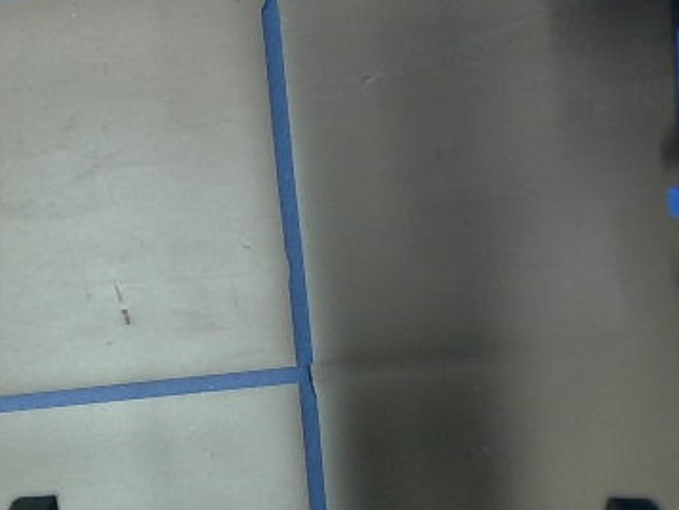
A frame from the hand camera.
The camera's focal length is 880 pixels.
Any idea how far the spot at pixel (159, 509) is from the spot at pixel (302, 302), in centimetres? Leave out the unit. 15.2
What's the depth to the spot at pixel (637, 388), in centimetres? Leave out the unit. 52.8
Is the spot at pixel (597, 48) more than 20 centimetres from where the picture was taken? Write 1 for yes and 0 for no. 1
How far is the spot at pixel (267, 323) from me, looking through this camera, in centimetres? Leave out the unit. 51.3
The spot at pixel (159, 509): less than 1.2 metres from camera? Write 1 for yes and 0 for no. 1
